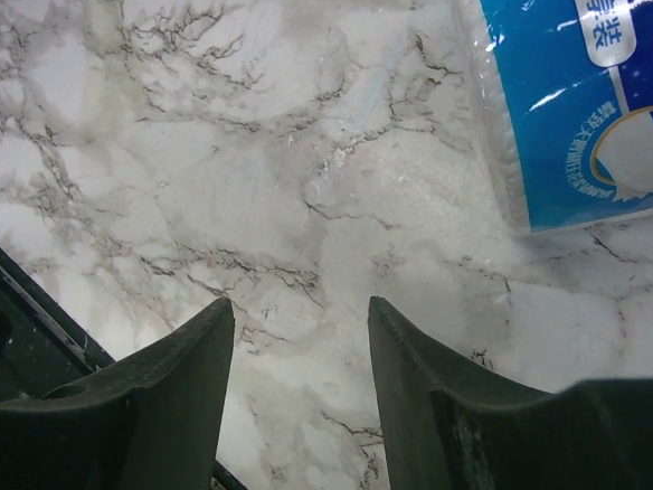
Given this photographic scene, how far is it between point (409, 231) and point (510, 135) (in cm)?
10.6

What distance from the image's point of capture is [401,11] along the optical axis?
22.2 centimetres

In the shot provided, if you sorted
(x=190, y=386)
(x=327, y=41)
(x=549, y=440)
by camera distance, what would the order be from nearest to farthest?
(x=549, y=440) < (x=190, y=386) < (x=327, y=41)

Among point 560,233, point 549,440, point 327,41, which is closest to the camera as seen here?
point 549,440

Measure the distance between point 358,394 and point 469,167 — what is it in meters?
0.118

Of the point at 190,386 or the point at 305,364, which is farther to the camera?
the point at 305,364

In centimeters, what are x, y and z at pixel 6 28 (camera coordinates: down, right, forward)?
(-18.6, -27.6, 37.1)

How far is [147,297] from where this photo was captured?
27.1 centimetres

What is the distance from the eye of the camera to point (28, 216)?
0.330 metres

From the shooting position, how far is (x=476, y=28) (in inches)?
4.03

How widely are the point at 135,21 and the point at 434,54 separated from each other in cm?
21.6

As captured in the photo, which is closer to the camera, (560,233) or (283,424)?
(560,233)

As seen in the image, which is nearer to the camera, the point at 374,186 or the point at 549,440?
the point at 549,440

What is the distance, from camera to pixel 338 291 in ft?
0.721

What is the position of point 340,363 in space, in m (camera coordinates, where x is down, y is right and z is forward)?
(0.058, 0.007, 0.215)

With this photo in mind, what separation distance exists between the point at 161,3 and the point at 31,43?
142 mm

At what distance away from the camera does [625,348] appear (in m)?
0.169

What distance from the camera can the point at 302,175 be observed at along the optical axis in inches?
9.26

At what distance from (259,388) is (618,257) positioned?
0.176 metres

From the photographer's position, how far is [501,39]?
9.9 cm

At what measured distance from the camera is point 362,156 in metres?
0.222

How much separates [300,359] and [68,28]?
1.026 ft

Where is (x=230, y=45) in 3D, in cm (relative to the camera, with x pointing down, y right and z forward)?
(-12.1, -5.8, 26.5)
